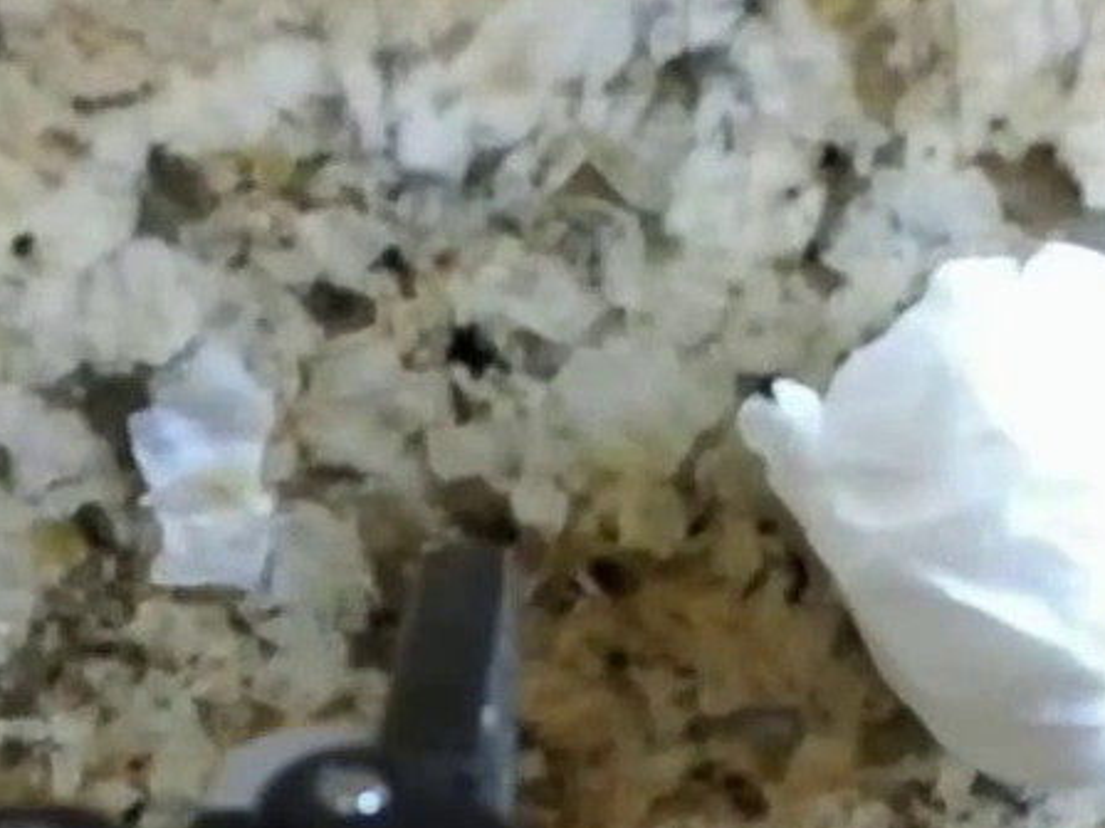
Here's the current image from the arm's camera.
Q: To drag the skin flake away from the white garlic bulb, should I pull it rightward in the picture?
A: no
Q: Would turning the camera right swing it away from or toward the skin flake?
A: away from
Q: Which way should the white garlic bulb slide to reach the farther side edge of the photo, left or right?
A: left
